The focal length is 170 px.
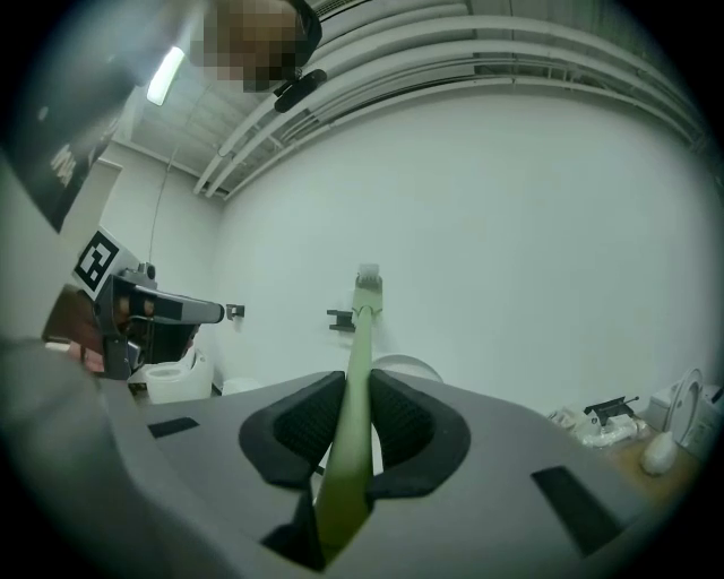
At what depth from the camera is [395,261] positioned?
776mm

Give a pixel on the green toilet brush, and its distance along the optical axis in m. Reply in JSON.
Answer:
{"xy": [353, 385], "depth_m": 0.100}

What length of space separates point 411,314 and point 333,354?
45.2 cm

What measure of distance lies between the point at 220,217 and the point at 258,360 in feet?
7.380

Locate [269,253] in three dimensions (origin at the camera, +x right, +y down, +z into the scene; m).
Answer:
(-0.701, -0.247, 1.240)

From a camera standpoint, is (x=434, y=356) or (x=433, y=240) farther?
(x=433, y=240)

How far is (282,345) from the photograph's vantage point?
3.410 ft

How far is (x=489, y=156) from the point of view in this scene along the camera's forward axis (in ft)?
2.024

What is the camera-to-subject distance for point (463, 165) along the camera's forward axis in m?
0.678

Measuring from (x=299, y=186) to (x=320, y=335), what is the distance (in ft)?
3.759

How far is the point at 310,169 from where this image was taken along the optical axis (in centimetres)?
119.9

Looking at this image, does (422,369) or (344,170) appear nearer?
(422,369)

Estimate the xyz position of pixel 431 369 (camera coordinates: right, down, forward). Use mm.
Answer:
(220, 257, 472)

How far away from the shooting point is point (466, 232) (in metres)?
0.646

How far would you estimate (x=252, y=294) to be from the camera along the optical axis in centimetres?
128.3

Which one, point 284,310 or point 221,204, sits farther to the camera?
point 221,204

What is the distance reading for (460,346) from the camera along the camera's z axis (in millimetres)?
593

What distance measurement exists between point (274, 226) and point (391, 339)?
1234 mm
